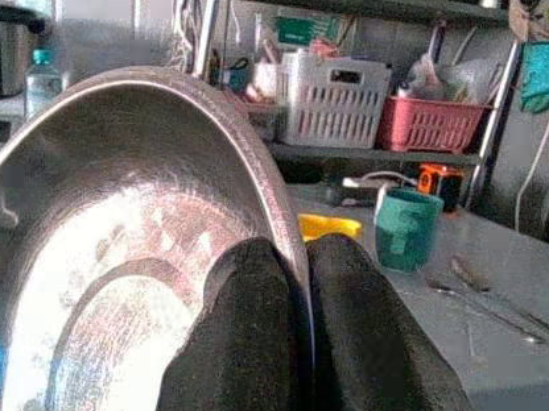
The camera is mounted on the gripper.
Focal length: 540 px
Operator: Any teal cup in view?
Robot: Yes.
